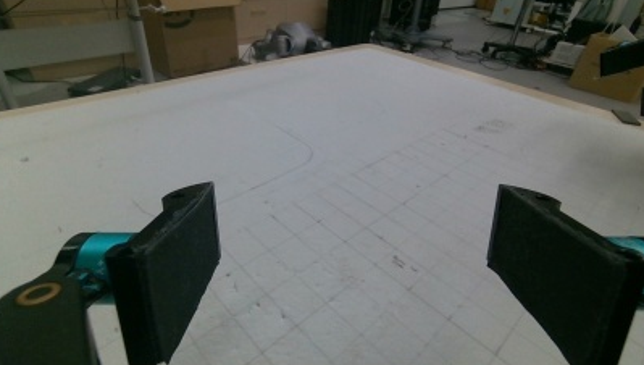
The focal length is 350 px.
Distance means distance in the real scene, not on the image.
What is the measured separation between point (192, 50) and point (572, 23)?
3074 millimetres

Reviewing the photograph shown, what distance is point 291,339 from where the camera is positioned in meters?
0.16

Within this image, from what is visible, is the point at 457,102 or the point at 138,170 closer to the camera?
the point at 138,170

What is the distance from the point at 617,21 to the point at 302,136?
365.8 cm

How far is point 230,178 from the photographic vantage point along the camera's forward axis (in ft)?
0.86

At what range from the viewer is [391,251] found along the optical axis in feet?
0.69

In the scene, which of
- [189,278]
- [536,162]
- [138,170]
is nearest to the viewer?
[189,278]

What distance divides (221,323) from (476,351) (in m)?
0.12

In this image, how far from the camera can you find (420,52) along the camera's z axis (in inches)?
124.53

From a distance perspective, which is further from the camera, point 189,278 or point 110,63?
point 110,63

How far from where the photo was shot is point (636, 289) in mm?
61

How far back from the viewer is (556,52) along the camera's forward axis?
288.1 cm

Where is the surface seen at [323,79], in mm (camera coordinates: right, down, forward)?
(2, -135, 463)

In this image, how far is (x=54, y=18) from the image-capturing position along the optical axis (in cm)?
171.0

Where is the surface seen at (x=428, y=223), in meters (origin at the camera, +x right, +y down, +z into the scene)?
(0.071, 0.028, 0.235)

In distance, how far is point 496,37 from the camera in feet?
12.51

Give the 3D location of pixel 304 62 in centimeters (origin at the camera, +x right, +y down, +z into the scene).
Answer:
(-2.7, -17.9, 52.2)

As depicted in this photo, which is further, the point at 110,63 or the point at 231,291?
the point at 110,63

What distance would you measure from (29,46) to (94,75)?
2.187 ft

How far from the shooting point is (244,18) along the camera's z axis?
2.67m

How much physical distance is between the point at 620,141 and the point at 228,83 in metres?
0.44

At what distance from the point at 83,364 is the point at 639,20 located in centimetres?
404.0

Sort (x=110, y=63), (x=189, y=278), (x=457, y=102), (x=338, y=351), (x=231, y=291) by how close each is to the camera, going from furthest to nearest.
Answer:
(x=110, y=63)
(x=457, y=102)
(x=231, y=291)
(x=338, y=351)
(x=189, y=278)
